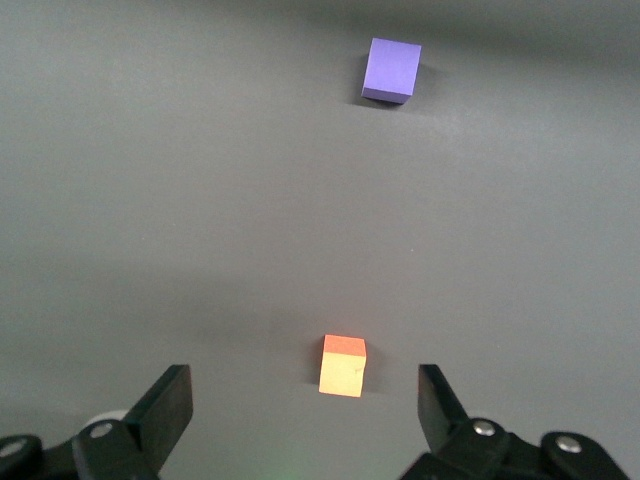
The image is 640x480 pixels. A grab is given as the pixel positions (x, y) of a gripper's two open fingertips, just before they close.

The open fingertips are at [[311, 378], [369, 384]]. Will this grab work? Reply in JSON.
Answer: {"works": true}

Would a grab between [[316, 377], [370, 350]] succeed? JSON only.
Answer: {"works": true}

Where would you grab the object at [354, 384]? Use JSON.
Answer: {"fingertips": [[315, 360], [368, 367]]}

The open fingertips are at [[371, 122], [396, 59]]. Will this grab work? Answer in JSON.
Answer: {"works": false, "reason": "finger_hits_object"}

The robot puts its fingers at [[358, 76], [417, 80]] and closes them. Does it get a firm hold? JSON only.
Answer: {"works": true}

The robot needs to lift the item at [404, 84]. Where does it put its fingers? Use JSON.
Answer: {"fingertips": [[358, 68], [419, 79]]}

